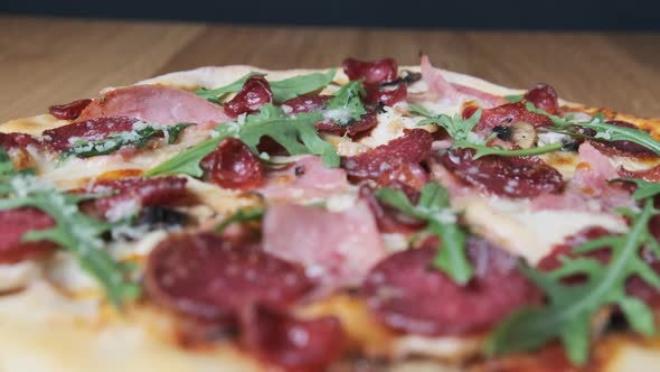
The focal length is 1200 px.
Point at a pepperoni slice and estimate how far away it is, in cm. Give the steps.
Pixel: (445, 298)
Opposite edges: (365, 294), (537, 289)
Apparent size = √((537 - 365)² + (294 - 289)²) = 172 px
Physical size ≈ 5.4 cm
Depth = focal length · physical size / apparent size = 1200 · 5.4 / 172 = 37.7 cm
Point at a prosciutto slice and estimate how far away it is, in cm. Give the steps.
Pixel: (156, 107)
Opposite edges: (90, 103), (223, 110)
Apparent size = √((223 - 90)² + (110 - 103)²) = 133 px
Physical size ≈ 5.9 cm
Depth = focal length · physical size / apparent size = 1200 · 5.9 / 133 = 53.2 cm
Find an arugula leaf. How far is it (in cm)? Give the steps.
Pixel: (253, 135)
Opposite edges: (145, 173), (322, 119)
Apparent size = √((322 - 145)² + (173 - 119)²) = 185 px
Physical size ≈ 7.6 cm
Depth = focal length · physical size / apparent size = 1200 · 7.6 / 185 = 49.3 cm
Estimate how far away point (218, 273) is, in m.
0.382
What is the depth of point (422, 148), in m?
0.489
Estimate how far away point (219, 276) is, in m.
0.381
